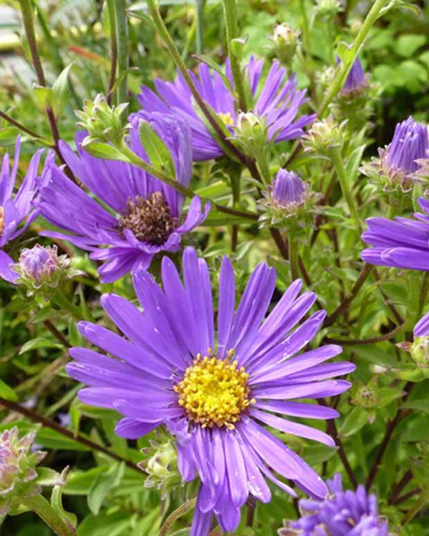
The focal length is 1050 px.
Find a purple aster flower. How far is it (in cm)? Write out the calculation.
Pixel: (223, 104)
Edges: (140, 102), (306, 101)
Span in pixels = √((306 - 140)² + (102 - 101)²) = 166 px
Physical span ≈ 3.5 cm
Distance = focal length · physical span / span in pixels = 1050 · 3.5 / 166 = 22.1 cm
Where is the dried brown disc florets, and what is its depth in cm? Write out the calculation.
Pixel: (149, 218)
Edges: (126, 211), (175, 227)
Span in pixels = √((175 - 126)² + (227 - 211)²) = 52 px
Physical span ≈ 1.0 cm
Distance = focal length · physical span / span in pixels = 1050 · 1.0 / 52 = 20.2 cm
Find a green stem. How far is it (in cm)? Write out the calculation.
Pixel: (177, 185)
Edges: (117, 147), (256, 219)
Span in pixels = √((256 - 117)² + (219 - 147)²) = 157 px
Physical span ≈ 2.8 cm
Distance = focal length · physical span / span in pixels = 1050 · 2.8 / 157 = 18.7 cm
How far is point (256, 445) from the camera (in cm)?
18.1
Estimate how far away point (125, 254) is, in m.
0.19
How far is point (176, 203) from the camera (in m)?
0.21
